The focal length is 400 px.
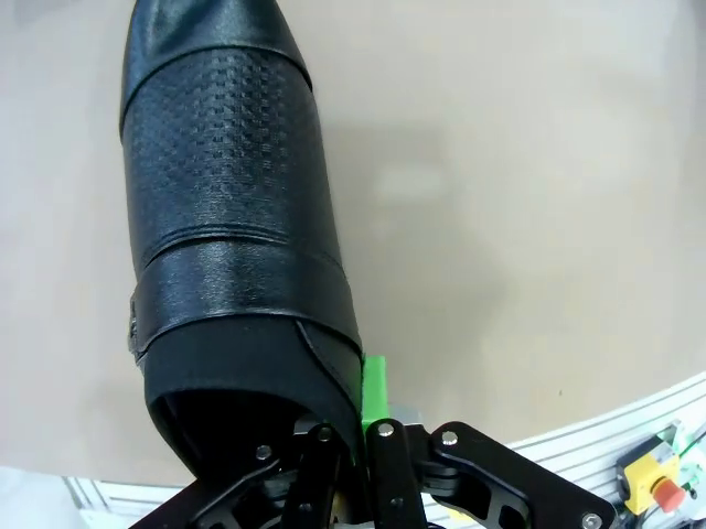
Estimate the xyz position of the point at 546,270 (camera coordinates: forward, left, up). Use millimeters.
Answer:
(196, -103, 0)

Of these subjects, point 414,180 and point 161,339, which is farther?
point 414,180

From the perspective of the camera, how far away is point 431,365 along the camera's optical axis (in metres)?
0.205

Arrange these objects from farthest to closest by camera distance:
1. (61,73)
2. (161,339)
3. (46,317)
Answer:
1. (46,317)
2. (61,73)
3. (161,339)

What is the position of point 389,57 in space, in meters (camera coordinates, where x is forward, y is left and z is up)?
(0.166, -0.017, 0.098)

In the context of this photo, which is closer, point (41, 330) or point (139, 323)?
point (139, 323)

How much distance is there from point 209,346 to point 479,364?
15.7 centimetres

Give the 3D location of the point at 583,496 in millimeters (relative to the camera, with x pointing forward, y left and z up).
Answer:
(74, -55, -54)

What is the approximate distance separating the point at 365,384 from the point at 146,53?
15.0 centimetres

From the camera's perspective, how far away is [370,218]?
0.606 ft

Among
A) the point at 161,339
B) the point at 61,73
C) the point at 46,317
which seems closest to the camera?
the point at 161,339

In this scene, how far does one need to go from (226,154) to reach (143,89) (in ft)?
0.184

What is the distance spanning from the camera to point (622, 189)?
0.187 metres

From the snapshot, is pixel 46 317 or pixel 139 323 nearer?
pixel 139 323

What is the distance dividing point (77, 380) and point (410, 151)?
23.0cm

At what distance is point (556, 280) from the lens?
19.7 cm

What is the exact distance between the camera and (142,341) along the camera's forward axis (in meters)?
0.097

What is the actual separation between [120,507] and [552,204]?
1.837 feet

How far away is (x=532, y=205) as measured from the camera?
0.187 metres

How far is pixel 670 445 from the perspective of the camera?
1.304 ft

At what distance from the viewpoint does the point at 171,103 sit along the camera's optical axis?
121mm

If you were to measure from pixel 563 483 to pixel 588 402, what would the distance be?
0.178m

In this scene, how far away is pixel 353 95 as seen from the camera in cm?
17.0
